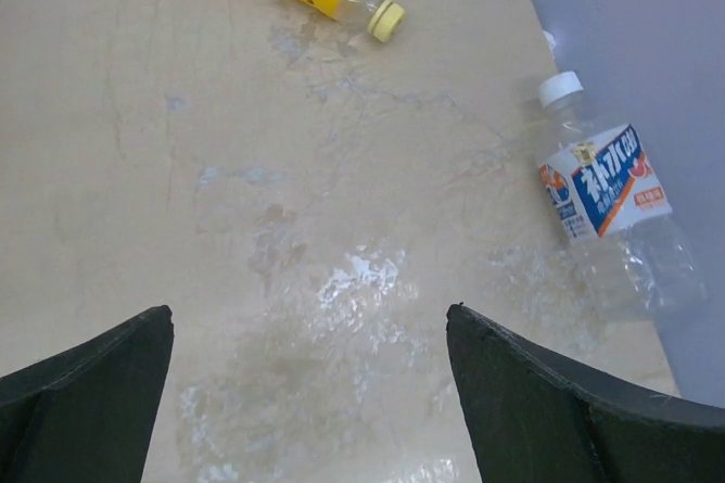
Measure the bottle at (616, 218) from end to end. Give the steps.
Real size ≈ 19.3 cm
Edge pixels: (554, 77), (658, 314)
Size in the image = √((658 - 554)² + (314 - 77)²) = 259 px
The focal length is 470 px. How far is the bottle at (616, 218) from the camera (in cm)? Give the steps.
Distance from the camera = focal length × real size / size in the image = 470 × 19.3 / 259 = 35.0 cm
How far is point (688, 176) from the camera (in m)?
0.36
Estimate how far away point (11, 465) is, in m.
0.07
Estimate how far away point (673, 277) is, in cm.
32.7
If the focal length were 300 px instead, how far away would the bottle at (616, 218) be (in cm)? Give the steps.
Distance from the camera = focal length × real size / size in the image = 300 × 19.3 / 259 = 22.4 cm
